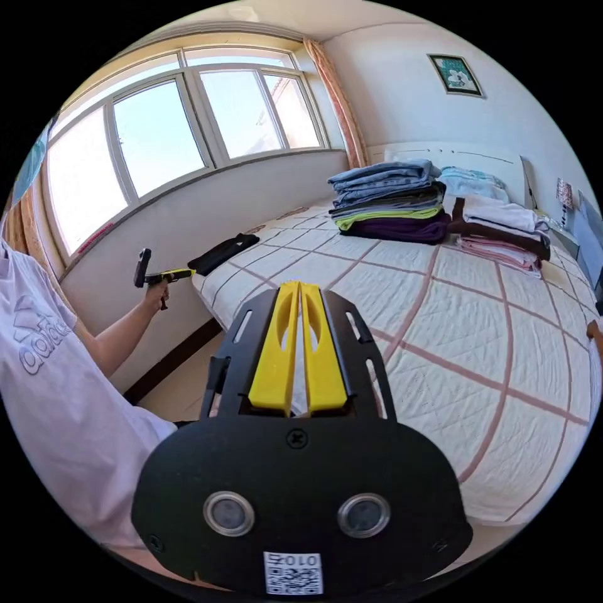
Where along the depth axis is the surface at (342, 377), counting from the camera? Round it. Around 3 inches.
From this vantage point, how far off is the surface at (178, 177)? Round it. Around 28 inches.
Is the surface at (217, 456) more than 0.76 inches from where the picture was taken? Yes.
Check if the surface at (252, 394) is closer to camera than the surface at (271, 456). No.
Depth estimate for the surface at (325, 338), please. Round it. Around 3 inches.
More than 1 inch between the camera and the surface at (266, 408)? Yes.
